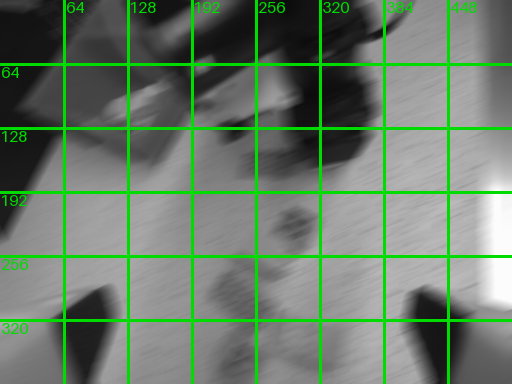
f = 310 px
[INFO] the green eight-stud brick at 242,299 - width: 3 cm.
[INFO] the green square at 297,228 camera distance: 31 cm.
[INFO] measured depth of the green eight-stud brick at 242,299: 30 cm.
